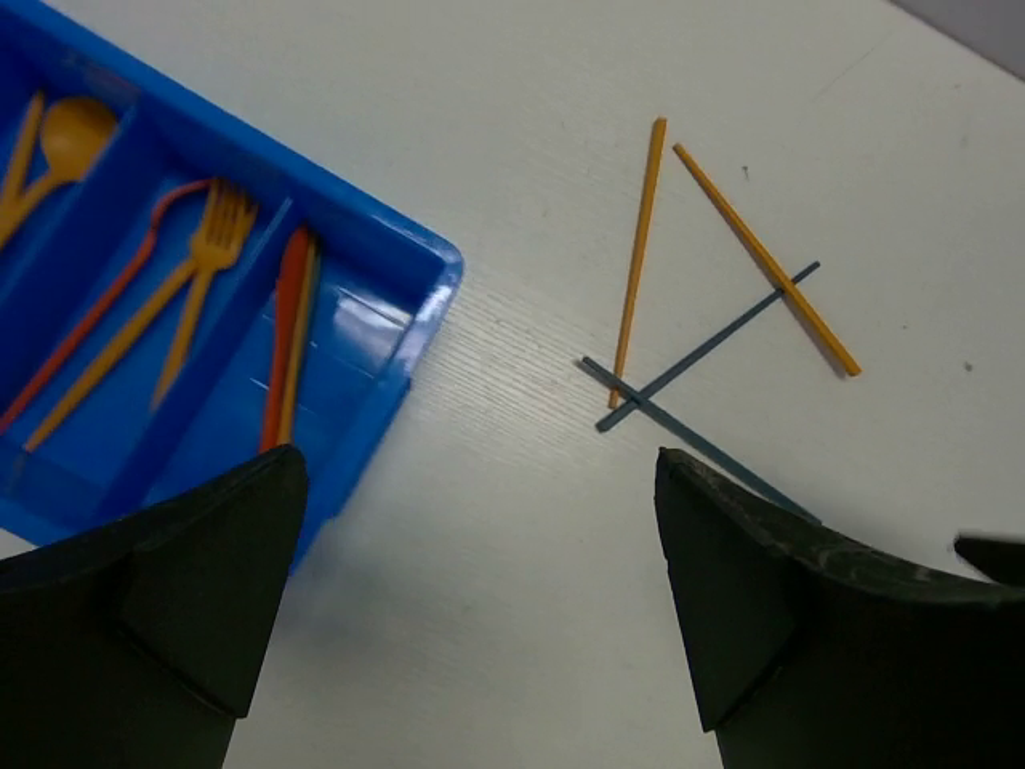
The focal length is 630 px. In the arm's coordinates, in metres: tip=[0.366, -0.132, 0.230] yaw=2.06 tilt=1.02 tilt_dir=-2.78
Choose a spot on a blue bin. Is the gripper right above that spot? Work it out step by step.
Blue bin: at (136, 468)
Spot straight below the gripper: (414, 464)
Error right in the image ≈ -0.138 m
Error up in the image ≈ -0.004 m
Image right, in the arm's axes = (cos(yaw), sin(yaw)) = (cos(2.06), sin(2.06)) = (-0.470, 0.883)
Image up, in the arm's axes = (-sin(yaw), cos(yaw)) = (-0.883, -0.470)
Move = error right × image right + error up × image up = -0.138 × (-0.470, 0.883) + (-0.004) × (-0.883, -0.470) = (0.068, -0.120) m
Goal = tip + move = (0.366, -0.132) + (0.068, -0.120) = (0.434, -0.252) m
Length of the move = √(0.068² + (-0.120)²) = 0.138 m
Lined up (within 0.02 m)? 0.138 ≥ 0.02, so no
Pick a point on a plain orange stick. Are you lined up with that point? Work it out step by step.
Plain orange stick: at (702, 180)
Spot straight below the gripper: (414, 464)
Error right in the image ≈ 0.178 m
Error up in the image ≈ 0.181 m
Image right, in the arm's axes = (cos(yaw), sin(yaw)) = (cos(2.06), sin(2.06)) = (-0.470, 0.883)
Image up, in the arm's axes = (-sin(yaw), cos(yaw)) = (-0.883, -0.470)
Move = error right × image right + error up × image up = 0.178 × (-0.470, 0.883) + 0.181 × (-0.883, -0.470) = (-0.243, 0.072) m
Goal = tip + move = (0.366, -0.132) + (-0.243, 0.072) = (0.123, -0.060) m
Length of the move = √((-0.243)² + 0.072²) = 0.253 m
Lined up (within 0.02 m)? 0.253 ≥ 0.02, so no
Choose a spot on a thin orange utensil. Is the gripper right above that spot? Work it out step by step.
Thin orange utensil: at (293, 263)
Spot straight below the gripper: (414, 464)
Error right in the image ≈ -0.068 m
Error up in the image ≈ 0.104 m
Image right, in the arm's axes = (cos(yaw), sin(yaw)) = (cos(2.06), sin(2.06)) = (-0.470, 0.883)
Image up, in the arm's axes = (-sin(yaw), cos(yaw)) = (-0.883, -0.470)
Move = error right × image right + error up × image up = -0.068 × (-0.470, 0.883) + 0.104 × (-0.883, -0.470) = (-0.060, -0.109) m
Goal = tip + move = (0.366, -0.132) + (-0.060, -0.109) = (0.306, -0.241) m
Length of the move = √((-0.060)² + (-0.109)²) = 0.124 m
Lined up (within 0.02 m)? 0.124 ≥ 0.02, so no
